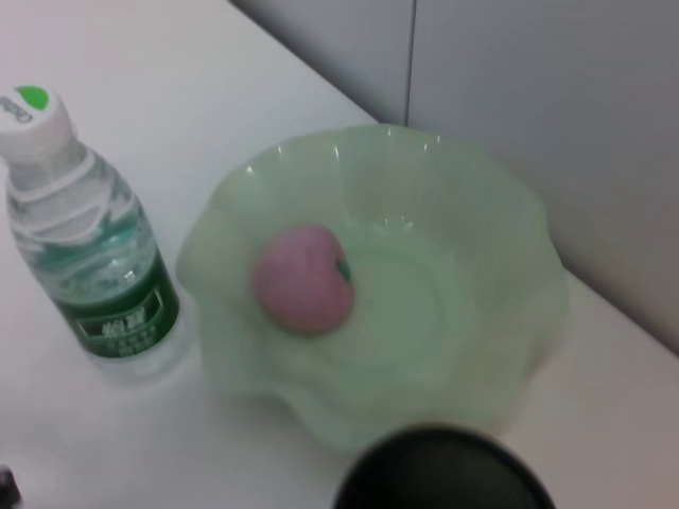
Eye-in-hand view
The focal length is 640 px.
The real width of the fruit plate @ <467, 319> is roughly 8.6 inches.
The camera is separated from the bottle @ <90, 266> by 12.0 inches.
